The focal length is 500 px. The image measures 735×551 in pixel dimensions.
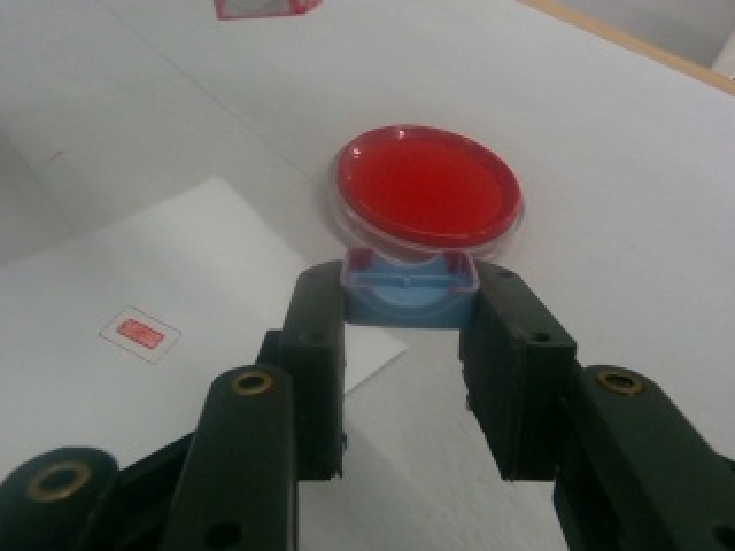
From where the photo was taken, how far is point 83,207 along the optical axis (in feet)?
0.604

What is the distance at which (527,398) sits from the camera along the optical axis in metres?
0.072

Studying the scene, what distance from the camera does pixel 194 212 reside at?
18.9 cm

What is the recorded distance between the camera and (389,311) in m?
0.083

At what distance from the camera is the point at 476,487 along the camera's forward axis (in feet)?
0.436

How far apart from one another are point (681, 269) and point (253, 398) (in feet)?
0.667

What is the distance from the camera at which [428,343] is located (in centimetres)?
16.3

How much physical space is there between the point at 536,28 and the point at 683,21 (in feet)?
4.641

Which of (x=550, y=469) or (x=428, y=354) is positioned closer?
(x=550, y=469)

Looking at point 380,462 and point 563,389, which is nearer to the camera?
point 563,389

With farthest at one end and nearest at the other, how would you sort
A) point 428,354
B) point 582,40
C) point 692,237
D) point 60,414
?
1. point 582,40
2. point 692,237
3. point 428,354
4. point 60,414

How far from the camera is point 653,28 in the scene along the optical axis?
1479mm

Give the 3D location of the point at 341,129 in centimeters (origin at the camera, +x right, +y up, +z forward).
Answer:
(-1.3, 7.1, 24.3)

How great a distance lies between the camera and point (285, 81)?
0.882 ft

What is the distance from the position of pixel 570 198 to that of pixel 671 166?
7.8cm

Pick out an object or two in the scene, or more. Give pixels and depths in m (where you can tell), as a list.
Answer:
- small blue square cap (407, 288)
- red dish (428, 184): 0.201 m

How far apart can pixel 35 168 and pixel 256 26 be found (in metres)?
0.175

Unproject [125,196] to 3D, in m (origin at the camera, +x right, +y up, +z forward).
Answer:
(-0.094, 0.031, 0.192)
